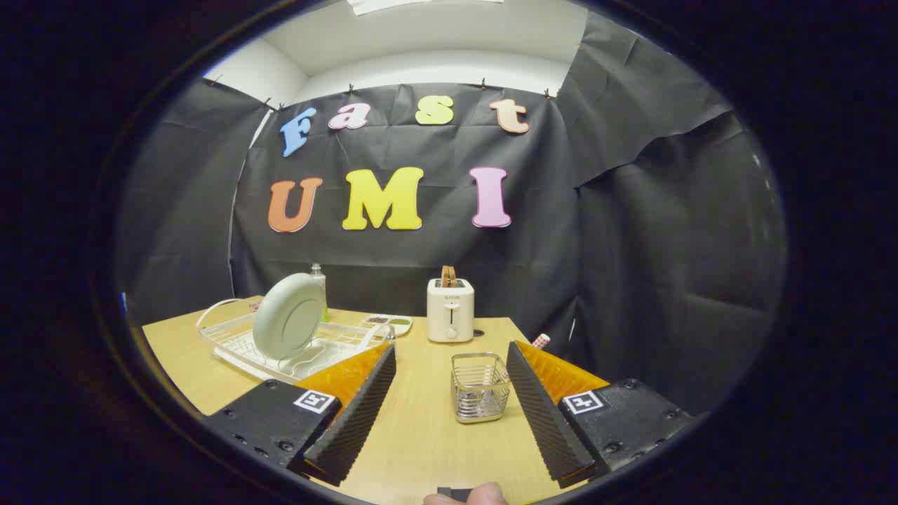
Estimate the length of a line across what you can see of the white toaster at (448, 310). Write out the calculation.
Real span ≈ 11.7 cm
Edges: (427, 310), (473, 310)
Apparent span = 473 − 427 = 46 px
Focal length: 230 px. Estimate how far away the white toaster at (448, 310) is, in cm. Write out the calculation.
Depth = focal length × real span / apparent span = 230 × 11.7 / 46 = 58.5 cm
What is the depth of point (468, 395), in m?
0.231
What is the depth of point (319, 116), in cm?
84.0
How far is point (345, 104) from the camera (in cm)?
86.7
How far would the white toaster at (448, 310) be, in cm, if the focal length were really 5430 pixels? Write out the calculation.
Depth = focal length × real span / apparent span = 5430 × 11.7 / 46 = 1381.1 cm
